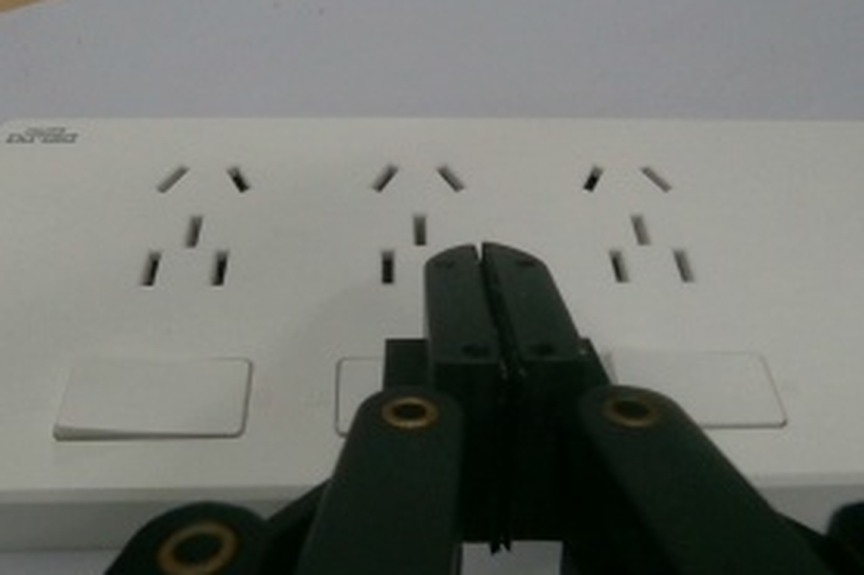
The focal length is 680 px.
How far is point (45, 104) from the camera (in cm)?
18.8
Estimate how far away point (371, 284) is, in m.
0.123
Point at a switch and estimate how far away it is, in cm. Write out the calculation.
Position in the image: (128, 399)
Edges: (63, 399), (247, 399)
Size in the image = 247 - 63 = 184 px
Physical size ~ 2.9 cm
Distance from the camera = focal length * physical size / size in the image = 680 * 2.9 / 184 = 10.7 cm
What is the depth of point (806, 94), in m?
0.201
